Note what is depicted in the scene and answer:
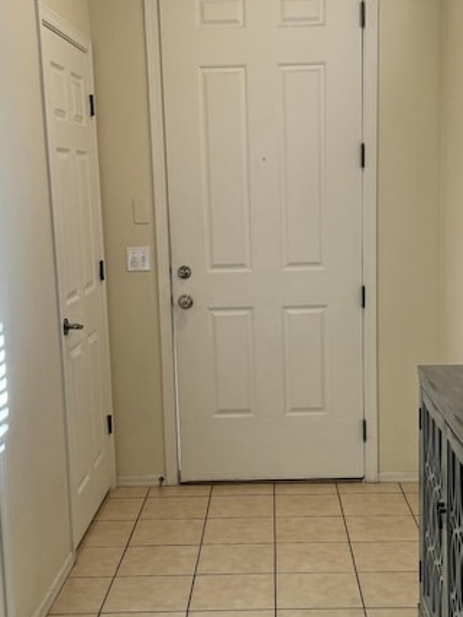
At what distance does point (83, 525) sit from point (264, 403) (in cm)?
106

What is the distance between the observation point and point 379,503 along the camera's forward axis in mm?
3977

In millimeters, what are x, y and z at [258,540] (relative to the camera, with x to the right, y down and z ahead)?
(110, 950, 3605)

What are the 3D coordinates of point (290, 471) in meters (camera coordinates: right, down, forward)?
(0.28, 0.79, 4.29)

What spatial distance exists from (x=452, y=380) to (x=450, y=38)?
209cm

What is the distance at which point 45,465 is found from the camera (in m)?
3.13

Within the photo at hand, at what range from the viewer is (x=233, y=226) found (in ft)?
13.6

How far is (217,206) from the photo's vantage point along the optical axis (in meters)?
4.14

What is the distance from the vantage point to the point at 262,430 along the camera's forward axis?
4.27 m

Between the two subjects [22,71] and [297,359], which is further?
[297,359]

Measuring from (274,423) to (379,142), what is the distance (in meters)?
1.40

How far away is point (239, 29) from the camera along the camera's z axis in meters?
4.04

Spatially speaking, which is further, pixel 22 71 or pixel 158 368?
pixel 158 368

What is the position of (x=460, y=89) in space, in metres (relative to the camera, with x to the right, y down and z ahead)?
(0.95, -0.90, 3.70)

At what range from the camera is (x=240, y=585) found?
3.18 meters

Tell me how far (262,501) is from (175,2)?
2.28 m

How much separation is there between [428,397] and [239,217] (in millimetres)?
1999

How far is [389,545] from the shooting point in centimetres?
350

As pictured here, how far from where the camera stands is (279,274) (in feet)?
13.7

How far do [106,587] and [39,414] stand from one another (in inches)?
27.6
